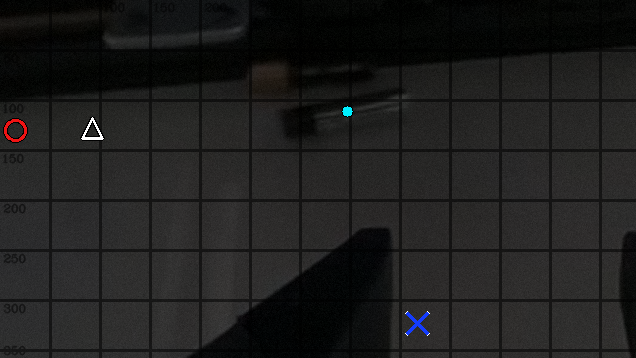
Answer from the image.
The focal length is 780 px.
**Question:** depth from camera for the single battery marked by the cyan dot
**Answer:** 24.1 centimetres.

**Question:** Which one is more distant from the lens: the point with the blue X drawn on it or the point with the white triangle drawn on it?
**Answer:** The point with the white triangle drawn on it.

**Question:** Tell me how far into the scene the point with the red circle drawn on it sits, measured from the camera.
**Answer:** 26.2 centimetres.

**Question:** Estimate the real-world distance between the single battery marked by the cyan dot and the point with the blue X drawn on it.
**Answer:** 7.6 centimetres.

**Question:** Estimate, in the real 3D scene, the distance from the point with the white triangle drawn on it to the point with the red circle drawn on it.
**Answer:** 2.5 centimetres.

